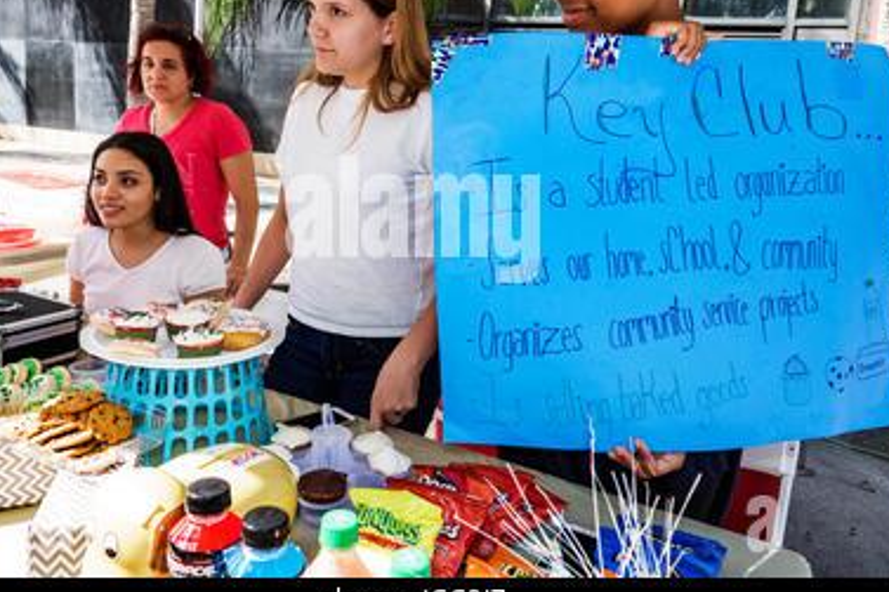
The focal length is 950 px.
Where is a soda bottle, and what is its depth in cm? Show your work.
Position in the image: (203, 531)
Edges: (192, 576), (218, 479)
Size in pixels = √((218 - 192)² + (576 - 479)²) = 100 px
Real size ≈ 10.6 cm
Depth = focal length × real size / size in pixels = 950 × 10.6 / 100 = 100.7 cm
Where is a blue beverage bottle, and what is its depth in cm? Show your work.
Position in the image: (265, 548)
Edges: (260, 576), (272, 508)
Size in pixels = √((272 - 260)² + (576 - 508)²) = 69 px
Real size ≈ 7.1 cm
Depth = focal length × real size / size in pixels = 950 × 7.1 / 69 = 97.8 cm
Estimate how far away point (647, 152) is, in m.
1.304
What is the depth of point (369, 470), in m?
1.289
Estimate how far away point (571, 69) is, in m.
1.292
